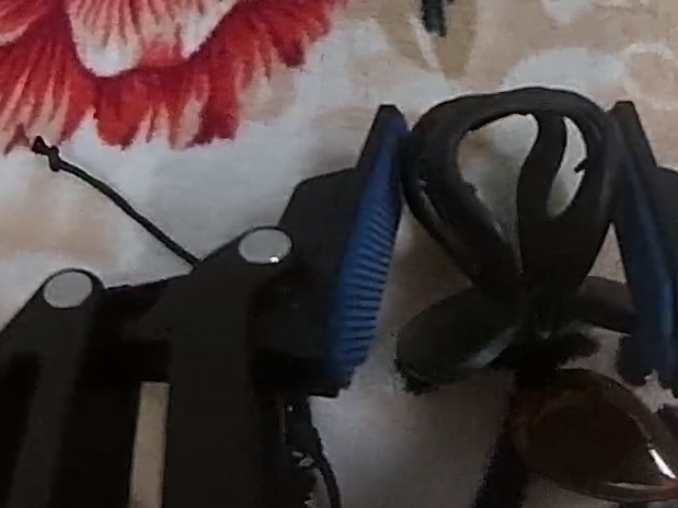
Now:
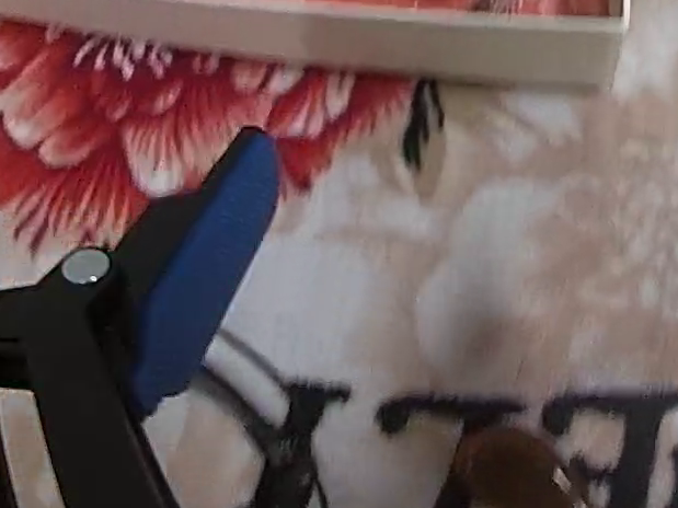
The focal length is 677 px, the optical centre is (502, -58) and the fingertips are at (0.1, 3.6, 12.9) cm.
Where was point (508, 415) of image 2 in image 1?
[574, 360]
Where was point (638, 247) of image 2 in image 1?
out of view
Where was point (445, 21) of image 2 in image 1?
out of view
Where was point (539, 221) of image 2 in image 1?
[601, 97]
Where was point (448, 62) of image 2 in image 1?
out of view
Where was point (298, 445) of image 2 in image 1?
[294, 410]
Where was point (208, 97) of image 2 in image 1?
out of view
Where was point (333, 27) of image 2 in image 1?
out of view
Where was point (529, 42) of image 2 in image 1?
out of view
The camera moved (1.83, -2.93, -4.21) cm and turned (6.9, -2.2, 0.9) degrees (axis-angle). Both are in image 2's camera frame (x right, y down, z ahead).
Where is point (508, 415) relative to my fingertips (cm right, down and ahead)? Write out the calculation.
Same point in image 1: (574, 360)
Lens distortion: too large to triangulate
Estimated depth: about 14.6 cm
Right of the camera: about 0.2 cm
Down from the camera: about 12.4 cm
From the fingertips = (right, down, depth) - fingertips = (0.2, 12.4, 14.6) - (0.1, 3.6, 12.9) = (0.1, 8.8, 1.7) cm
Would closing now pinch that exact spot? no
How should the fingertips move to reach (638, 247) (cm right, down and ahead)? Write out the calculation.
Same point in image 1: out of view, so can't triangulate
Estimated depth: about 17.9 cm
Right of the camera: about 3.9 cm
Down from the camera: about 8.8 cm
From the fingertips = (right, down, depth) - fingertips = (3.9, 8.8, 17.9) - (0.1, 3.6, 12.9) = (3.8, 5.2, 5.0) cm
Would closing now pinch that exact spot? no
